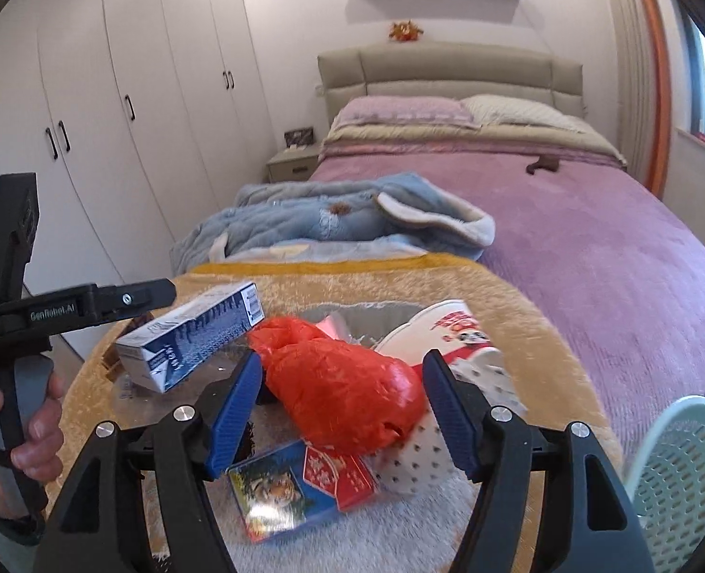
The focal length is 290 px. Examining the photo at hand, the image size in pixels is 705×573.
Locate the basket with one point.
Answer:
(679, 479)

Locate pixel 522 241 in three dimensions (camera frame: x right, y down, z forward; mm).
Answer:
(416, -108, 628)

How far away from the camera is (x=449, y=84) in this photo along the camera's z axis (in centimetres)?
144.8

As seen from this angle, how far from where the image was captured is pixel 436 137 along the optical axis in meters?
1.222

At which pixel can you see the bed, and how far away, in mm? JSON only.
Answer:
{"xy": [583, 222], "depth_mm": 663}

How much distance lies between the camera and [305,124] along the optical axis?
6.534 ft

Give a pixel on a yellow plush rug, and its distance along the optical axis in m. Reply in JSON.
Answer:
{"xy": [512, 298], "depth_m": 0.244}

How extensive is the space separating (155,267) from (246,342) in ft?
3.734

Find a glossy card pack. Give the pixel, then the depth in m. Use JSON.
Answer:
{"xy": [297, 489], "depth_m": 0.146}

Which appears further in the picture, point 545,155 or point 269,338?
point 545,155

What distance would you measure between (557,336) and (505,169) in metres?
1.044

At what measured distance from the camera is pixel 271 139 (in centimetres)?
203.5

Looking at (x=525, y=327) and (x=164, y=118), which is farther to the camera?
(x=164, y=118)

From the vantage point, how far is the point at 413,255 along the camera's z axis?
1.045ft

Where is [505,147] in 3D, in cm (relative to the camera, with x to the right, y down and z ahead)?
(74.2, -66.6, 116.3)

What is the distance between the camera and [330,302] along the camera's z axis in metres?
0.282

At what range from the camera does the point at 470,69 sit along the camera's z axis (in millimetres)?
1371

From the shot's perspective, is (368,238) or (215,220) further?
(215,220)

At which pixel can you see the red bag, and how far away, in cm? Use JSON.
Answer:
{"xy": [340, 389], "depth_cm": 13.8}

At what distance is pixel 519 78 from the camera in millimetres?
1323

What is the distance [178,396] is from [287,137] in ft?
7.411

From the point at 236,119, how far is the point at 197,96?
0.402 m
